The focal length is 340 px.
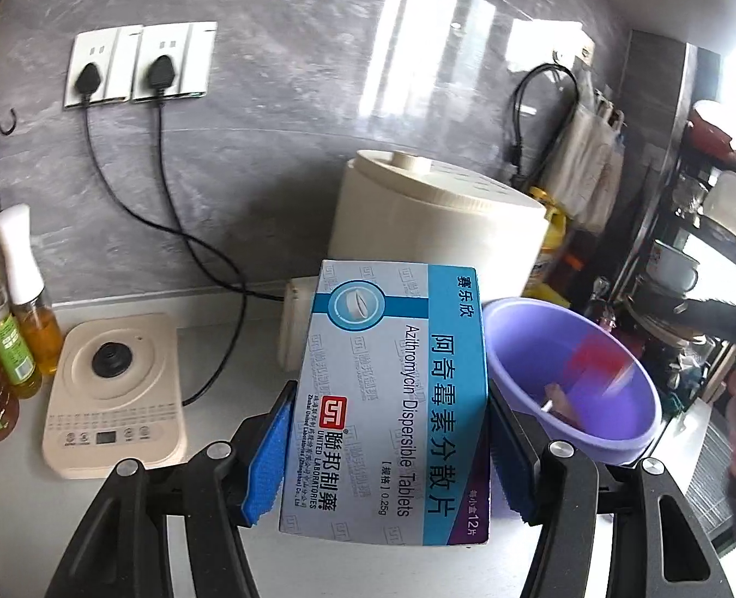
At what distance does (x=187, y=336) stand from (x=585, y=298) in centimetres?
79.3

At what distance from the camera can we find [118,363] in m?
0.30

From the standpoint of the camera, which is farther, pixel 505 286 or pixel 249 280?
pixel 249 280

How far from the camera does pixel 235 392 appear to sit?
0.35 m

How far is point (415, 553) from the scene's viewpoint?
231 millimetres

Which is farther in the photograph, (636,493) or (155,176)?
(155,176)

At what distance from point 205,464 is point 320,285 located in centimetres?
8.0

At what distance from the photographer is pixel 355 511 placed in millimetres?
85

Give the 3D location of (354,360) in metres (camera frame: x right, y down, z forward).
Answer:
(-0.005, 0.020, 0.111)

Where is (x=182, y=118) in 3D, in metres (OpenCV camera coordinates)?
(-0.210, -0.200, 0.292)

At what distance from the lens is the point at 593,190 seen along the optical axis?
1.851ft

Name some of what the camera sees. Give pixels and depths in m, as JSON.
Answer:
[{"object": "medicine box", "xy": [388, 403], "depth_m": 0.103}]

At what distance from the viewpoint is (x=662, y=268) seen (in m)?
0.53

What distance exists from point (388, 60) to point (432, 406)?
42.3 centimetres

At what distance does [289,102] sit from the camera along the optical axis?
0.34 m

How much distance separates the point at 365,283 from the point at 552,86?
24.51 inches

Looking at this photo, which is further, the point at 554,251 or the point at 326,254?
the point at 554,251

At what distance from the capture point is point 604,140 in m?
0.49
